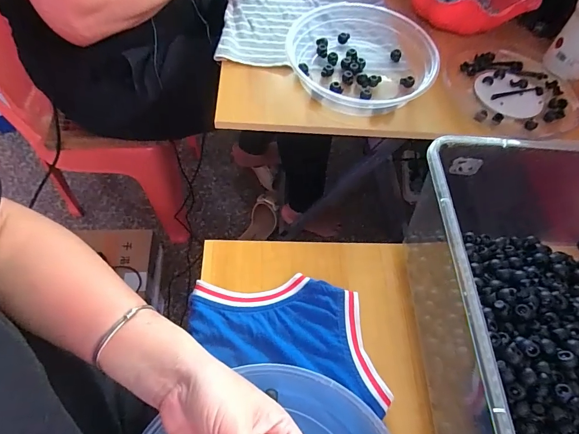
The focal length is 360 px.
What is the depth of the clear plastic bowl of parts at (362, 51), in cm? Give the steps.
Opposite edges: (286, 56), (439, 57)
Real span ≈ 21.5 cm
Span in the image = √((439 − 286)² + (57 − 56)²) = 153 px
Depth = focal length × real span / span in the image = 360 × 21.5 / 153 = 50.6 cm
